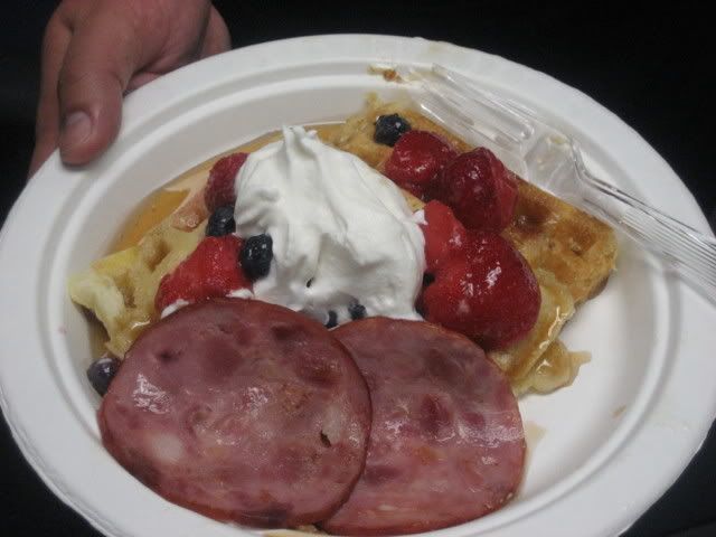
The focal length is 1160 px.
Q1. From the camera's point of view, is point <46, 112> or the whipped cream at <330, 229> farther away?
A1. point <46, 112>

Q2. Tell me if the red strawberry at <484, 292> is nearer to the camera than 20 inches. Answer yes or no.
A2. yes

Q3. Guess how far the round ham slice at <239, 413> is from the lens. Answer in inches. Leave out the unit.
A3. 13

